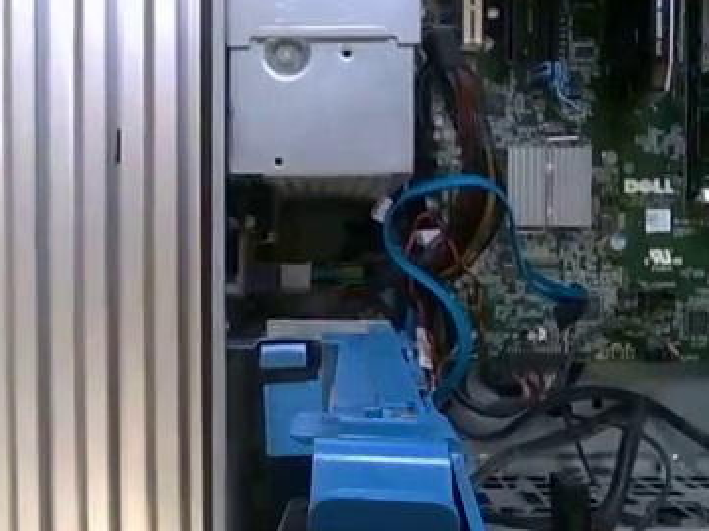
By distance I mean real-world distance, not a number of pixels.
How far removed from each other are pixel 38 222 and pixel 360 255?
179mm

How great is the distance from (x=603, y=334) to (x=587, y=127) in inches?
4.28

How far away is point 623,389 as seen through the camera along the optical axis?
429 millimetres

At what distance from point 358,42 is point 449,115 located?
0.096 metres

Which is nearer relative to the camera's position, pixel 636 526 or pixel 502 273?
pixel 636 526

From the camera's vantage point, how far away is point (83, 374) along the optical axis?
41.9cm

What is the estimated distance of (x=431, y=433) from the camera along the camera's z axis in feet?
0.456

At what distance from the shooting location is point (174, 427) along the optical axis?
41.9 cm

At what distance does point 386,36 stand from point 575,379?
0.241 metres

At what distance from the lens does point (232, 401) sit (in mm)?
275

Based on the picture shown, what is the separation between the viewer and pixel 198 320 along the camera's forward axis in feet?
1.391

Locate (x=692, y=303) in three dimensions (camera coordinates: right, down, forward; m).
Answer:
(0.178, 0.020, 0.423)

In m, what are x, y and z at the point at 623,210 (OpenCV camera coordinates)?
(0.140, -0.029, 0.419)

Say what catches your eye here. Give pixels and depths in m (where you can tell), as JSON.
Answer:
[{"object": "blue carrier", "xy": [395, 500], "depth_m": 0.107}, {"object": "blue wires", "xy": [459, 324]}]

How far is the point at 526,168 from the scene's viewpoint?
1.341 ft

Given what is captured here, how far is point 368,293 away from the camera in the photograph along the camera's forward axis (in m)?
0.360

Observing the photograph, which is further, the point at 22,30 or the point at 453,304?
the point at 22,30

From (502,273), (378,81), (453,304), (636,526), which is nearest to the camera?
(378,81)
